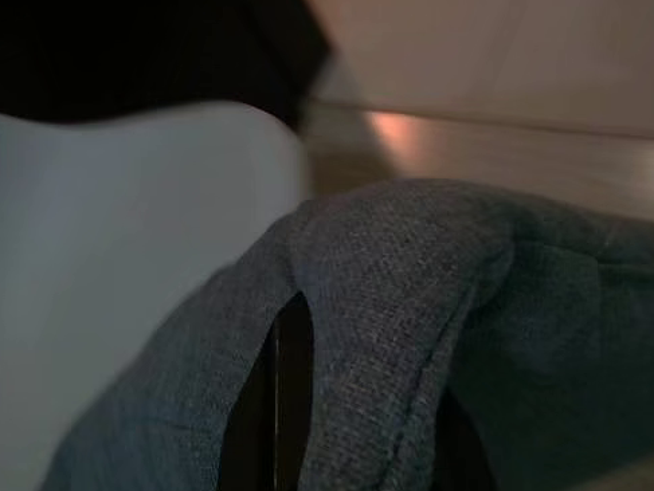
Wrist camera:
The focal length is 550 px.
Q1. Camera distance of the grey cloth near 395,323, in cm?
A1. 7.4 cm

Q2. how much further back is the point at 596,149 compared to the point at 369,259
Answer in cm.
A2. 79.9 cm

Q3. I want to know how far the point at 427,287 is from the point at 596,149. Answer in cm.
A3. 91.3 cm

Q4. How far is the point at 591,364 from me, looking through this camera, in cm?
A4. 13.0 cm

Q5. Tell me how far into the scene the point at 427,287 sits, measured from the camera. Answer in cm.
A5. 7.7 cm

